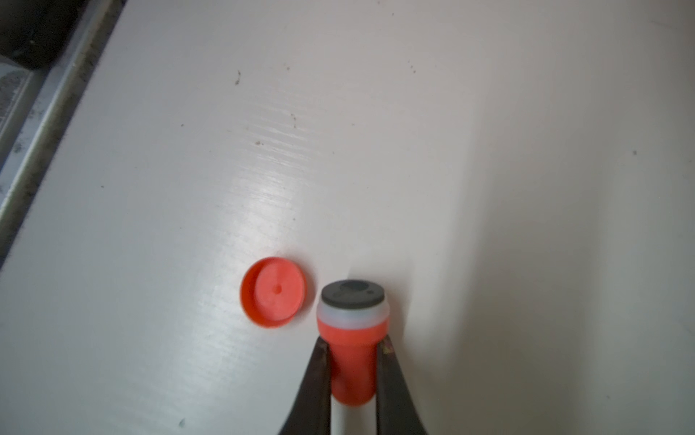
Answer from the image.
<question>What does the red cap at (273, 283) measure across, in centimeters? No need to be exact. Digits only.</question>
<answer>3</answer>
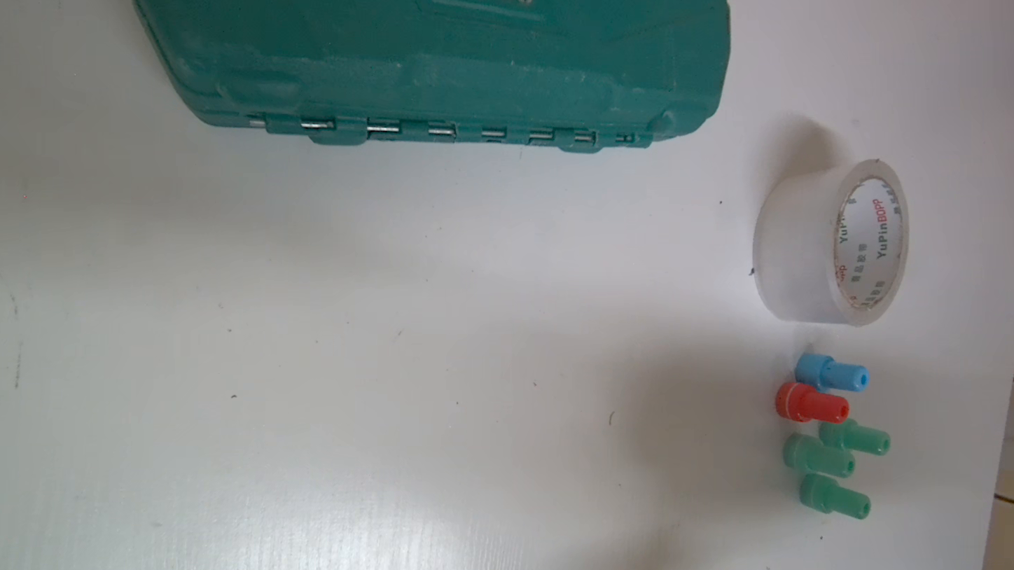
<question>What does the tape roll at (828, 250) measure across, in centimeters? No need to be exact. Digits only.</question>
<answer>11</answer>
